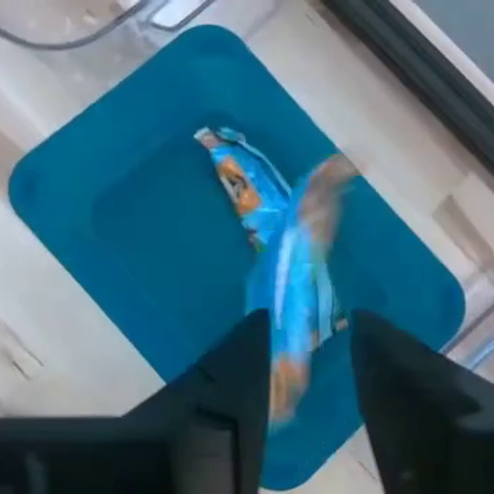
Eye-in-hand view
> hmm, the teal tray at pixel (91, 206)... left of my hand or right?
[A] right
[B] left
[B] left
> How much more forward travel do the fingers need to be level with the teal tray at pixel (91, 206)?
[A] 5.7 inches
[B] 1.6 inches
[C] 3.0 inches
[A] 5.7 inches
